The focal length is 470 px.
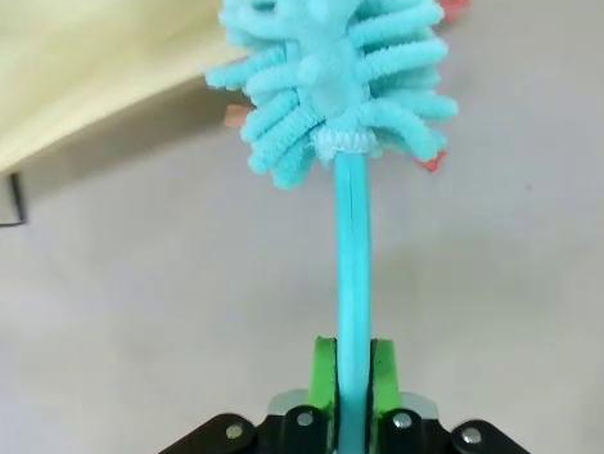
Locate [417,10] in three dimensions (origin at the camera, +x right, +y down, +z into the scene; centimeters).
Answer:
(3.3, -6.3, 12.3)

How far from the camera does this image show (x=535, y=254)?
34.7cm

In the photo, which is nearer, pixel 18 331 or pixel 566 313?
pixel 566 313

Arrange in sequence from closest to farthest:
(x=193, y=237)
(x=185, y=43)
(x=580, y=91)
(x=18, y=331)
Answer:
(x=185, y=43), (x=580, y=91), (x=193, y=237), (x=18, y=331)

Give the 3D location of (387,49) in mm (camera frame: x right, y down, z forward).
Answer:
(24, -50, 123)

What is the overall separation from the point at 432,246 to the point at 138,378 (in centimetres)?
31.3

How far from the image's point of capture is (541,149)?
33.8 cm

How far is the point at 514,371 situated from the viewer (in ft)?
1.174

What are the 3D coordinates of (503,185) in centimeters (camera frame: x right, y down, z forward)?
(16.2, -3.3, 34.8)

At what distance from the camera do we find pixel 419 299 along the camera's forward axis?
371mm

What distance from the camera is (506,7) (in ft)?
1.092

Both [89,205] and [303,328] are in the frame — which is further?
[89,205]

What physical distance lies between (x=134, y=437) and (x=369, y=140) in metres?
0.452

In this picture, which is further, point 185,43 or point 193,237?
point 193,237

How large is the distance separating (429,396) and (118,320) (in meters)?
0.305

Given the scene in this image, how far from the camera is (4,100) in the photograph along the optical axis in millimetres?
253

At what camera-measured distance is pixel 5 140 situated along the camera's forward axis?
25.4 cm

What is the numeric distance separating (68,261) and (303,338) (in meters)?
0.256

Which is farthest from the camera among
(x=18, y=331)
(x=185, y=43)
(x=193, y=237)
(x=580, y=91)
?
(x=18, y=331)

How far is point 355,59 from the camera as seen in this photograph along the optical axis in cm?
12.3

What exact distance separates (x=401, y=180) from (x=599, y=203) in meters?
0.172

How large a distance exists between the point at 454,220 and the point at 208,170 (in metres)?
0.213

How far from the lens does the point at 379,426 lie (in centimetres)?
10.3
